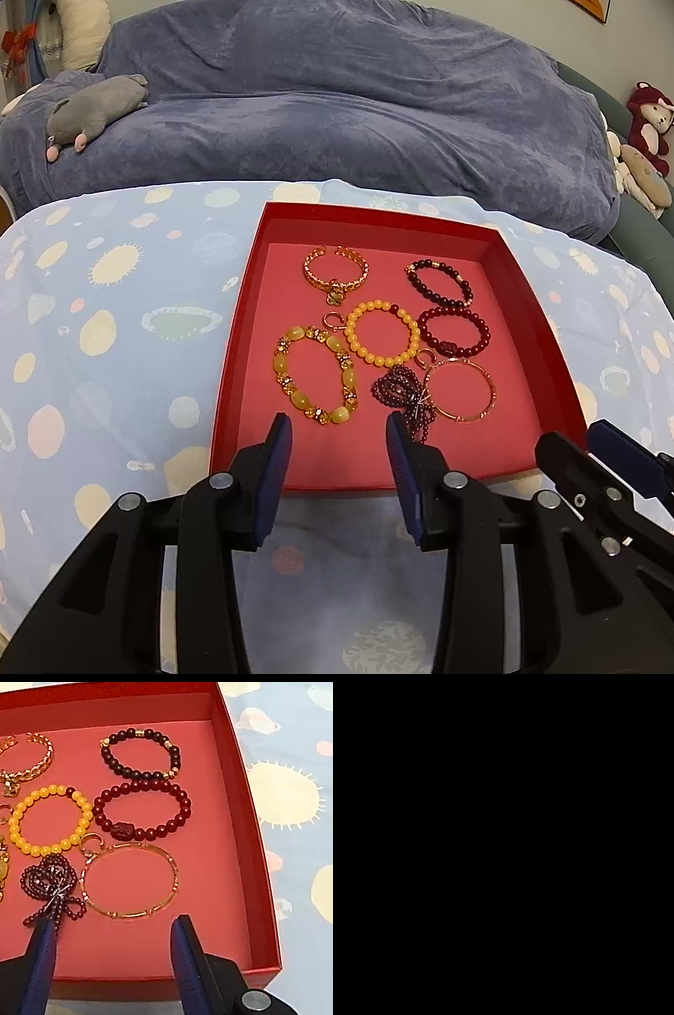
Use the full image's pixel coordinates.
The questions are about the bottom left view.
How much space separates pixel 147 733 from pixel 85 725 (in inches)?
2.32

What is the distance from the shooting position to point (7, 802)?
0.913 ft

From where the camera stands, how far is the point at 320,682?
14.55 inches

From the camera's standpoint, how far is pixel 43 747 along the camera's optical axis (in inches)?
12.33

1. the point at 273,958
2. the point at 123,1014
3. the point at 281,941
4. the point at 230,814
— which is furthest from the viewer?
the point at 230,814

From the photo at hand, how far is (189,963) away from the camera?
0.329 ft

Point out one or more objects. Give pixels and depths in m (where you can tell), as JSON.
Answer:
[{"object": "red tray", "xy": [234, 766], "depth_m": 0.246}, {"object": "thin gold bangle", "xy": [130, 880]}]

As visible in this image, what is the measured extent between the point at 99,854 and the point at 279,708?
22.6cm

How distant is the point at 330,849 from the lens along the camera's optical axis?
250 mm

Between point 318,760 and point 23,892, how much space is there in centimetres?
25.2

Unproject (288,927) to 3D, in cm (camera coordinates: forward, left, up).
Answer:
(21.9, -7.4, -4.7)

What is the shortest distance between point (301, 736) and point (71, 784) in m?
0.20

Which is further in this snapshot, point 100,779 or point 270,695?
point 270,695

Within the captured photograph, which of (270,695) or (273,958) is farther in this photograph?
(270,695)

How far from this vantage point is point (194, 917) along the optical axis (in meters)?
0.22

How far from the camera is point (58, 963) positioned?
208mm

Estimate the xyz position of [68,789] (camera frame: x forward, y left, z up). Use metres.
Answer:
(0.277, 0.073, 0.044)

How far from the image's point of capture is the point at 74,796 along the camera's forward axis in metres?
0.28
